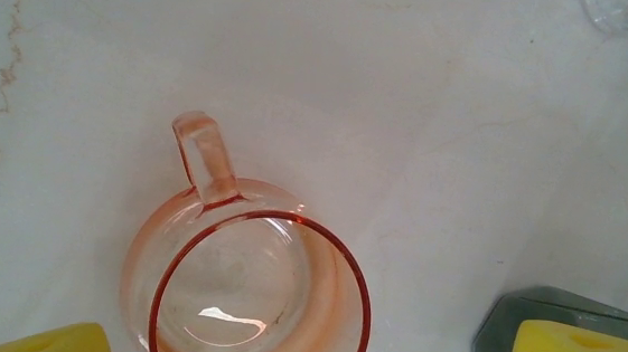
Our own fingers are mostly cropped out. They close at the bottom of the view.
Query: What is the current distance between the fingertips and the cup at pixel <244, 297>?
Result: 14.1 centimeters
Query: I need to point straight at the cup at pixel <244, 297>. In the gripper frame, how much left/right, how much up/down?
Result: left by 3.3 centimeters / down by 8.2 centimeters
